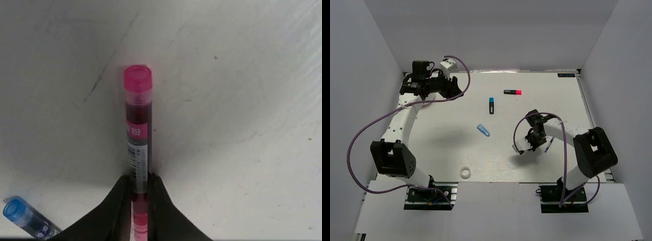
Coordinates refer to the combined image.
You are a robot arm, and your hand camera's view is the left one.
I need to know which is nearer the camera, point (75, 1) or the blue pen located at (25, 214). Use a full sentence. Between point (75, 1) and the blue pen located at (25, 214), the lens is nearest to point (75, 1).
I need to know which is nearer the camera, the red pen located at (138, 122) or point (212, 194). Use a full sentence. Between the red pen located at (138, 122) and point (212, 194), the lens is nearest to the red pen located at (138, 122).
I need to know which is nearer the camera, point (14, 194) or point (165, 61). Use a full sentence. Between point (14, 194) and point (165, 61), the lens is nearest to point (165, 61).
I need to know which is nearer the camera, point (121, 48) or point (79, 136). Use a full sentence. Between point (121, 48) and point (79, 136), the lens is nearest to point (121, 48).
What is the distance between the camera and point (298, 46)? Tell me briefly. The depth at point (298, 46) is 10.6 centimetres.
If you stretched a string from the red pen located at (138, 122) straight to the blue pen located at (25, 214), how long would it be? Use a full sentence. Going straight from the red pen located at (138, 122) to the blue pen located at (25, 214) covers 7.8 centimetres.
